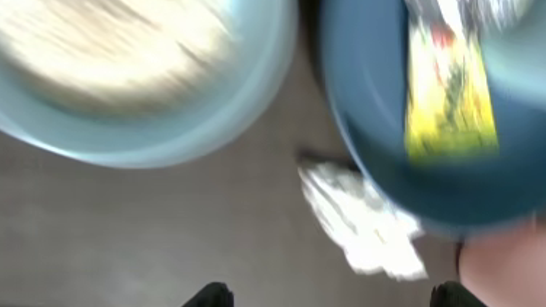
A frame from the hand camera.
Tapping the yellow snack wrapper on its right edge sends it which way, away from the centre or toward the centre of the image?
Toward the centre
Moving the yellow snack wrapper away from the photo's centre by pushing: which side is the pusher on, right or left?
Left
